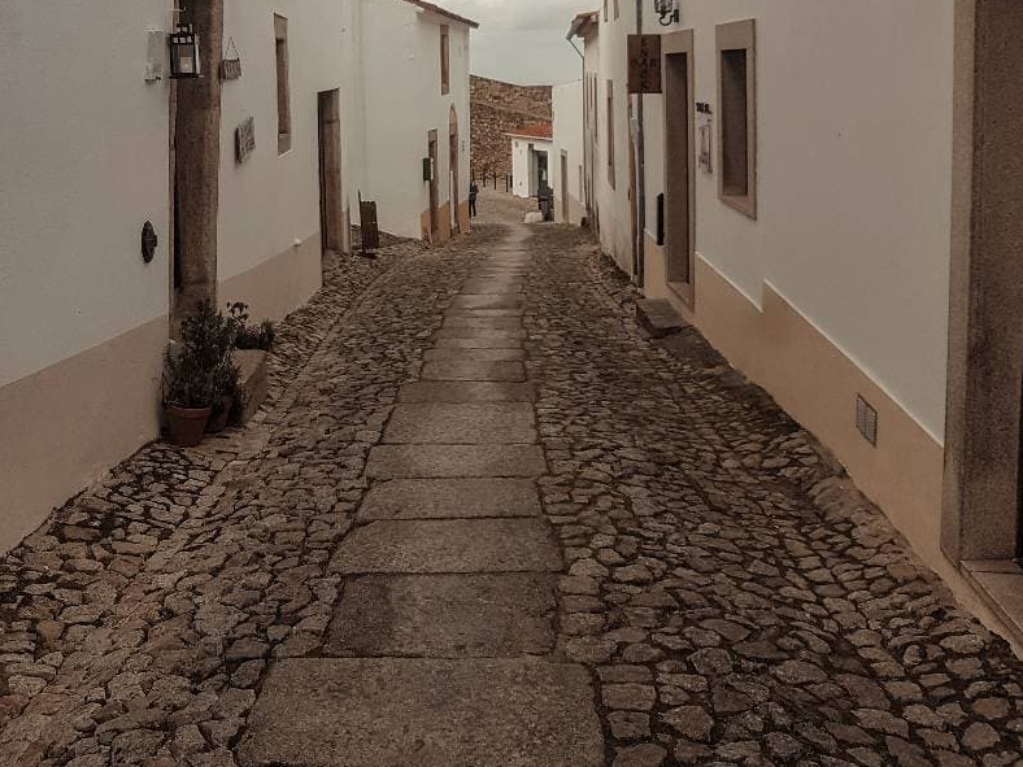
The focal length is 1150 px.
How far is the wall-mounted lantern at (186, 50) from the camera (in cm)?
652.3
